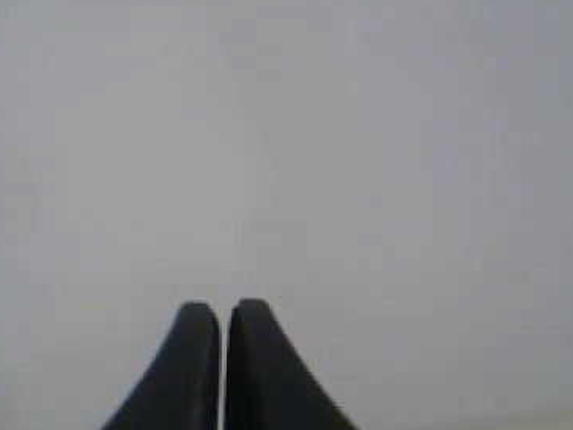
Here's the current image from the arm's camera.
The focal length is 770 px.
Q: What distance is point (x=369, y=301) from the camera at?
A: The camera is 68.2 cm from point (x=369, y=301).
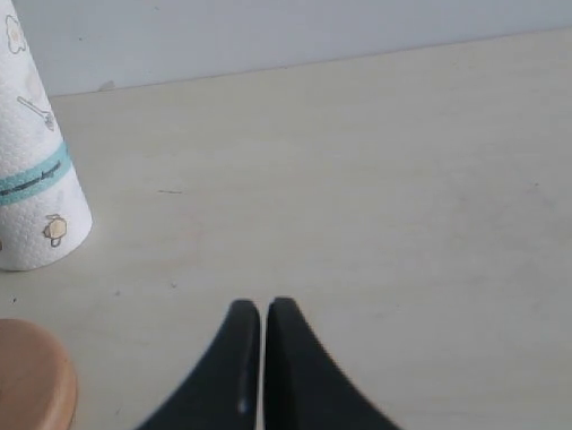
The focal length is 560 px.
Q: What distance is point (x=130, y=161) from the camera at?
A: The camera is 53.8 cm from point (x=130, y=161).
